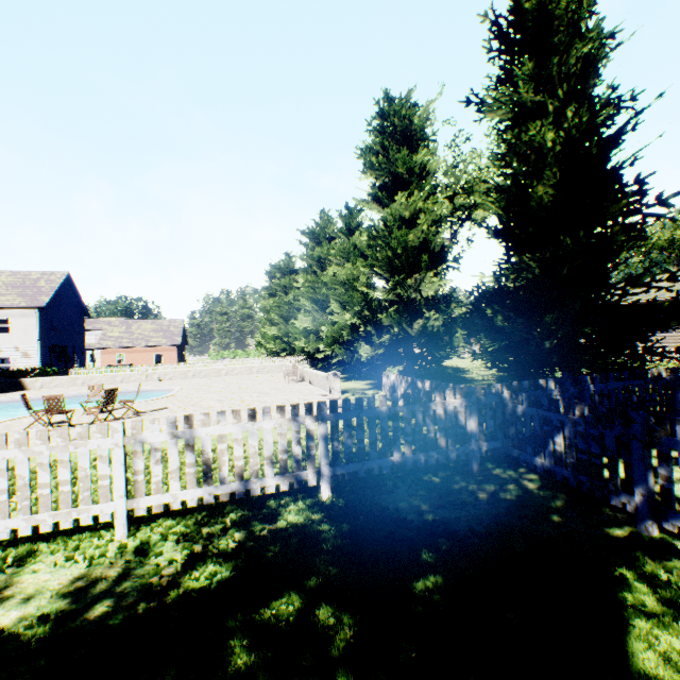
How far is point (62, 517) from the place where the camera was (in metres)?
4.11

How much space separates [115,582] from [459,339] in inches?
516

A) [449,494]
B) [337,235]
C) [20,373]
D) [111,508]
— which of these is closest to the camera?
[111,508]

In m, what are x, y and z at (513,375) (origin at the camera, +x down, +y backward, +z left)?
(1.02, -9.74, -4.98)

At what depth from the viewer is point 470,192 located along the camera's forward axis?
3002 cm

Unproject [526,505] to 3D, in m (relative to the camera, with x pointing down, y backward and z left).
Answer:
(2.25, -4.62, -2.53)

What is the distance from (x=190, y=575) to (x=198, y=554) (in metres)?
0.36

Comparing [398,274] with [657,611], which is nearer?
[657,611]

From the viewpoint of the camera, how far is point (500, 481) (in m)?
5.40

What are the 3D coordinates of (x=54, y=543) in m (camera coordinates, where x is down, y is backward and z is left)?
(2.46, -4.11, 3.45)

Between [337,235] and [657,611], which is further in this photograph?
[337,235]

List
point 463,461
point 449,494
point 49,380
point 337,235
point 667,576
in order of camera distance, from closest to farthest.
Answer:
point 667,576 < point 449,494 < point 463,461 < point 337,235 < point 49,380

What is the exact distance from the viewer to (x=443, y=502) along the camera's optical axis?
482 cm

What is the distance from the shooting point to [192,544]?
156 inches

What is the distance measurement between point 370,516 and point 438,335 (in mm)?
12740

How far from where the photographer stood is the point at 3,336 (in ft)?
101

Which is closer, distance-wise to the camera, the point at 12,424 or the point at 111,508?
the point at 111,508

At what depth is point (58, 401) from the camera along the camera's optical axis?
10320 millimetres

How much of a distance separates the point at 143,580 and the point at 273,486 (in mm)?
1840

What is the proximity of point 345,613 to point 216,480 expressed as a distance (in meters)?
3.79

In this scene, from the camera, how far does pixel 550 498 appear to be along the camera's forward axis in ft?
15.6

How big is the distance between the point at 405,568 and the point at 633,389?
6.79 meters

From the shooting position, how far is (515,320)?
8.70 m
